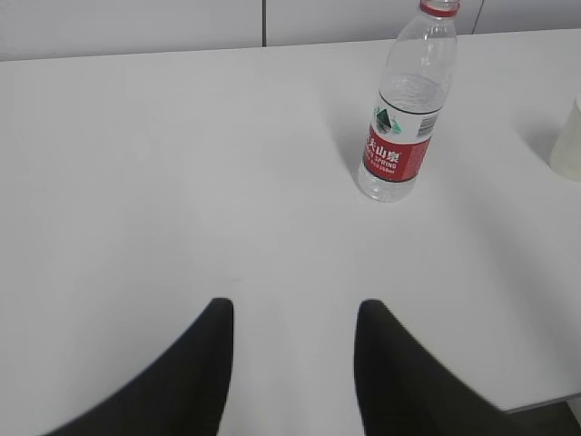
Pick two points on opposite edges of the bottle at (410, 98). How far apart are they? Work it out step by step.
Actual size ≈ 5.8 cm
Opposite edges: (378, 90), (442, 106)
Size in pixels = sqrt((442 - 378)^2 + (106 - 90)^2) = 66 px
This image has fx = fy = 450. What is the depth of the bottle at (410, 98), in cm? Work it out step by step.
Depth = focal length * actual size / size in pixels = 450 * 5.8 / 66 = 39.5 cm
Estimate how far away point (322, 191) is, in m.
0.494
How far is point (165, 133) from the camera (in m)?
0.549
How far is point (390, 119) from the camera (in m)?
0.406
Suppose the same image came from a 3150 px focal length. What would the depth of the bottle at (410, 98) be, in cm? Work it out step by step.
Depth = focal length * actual size / size in pixels = 3150 * 5.8 / 66 = 276.8 cm
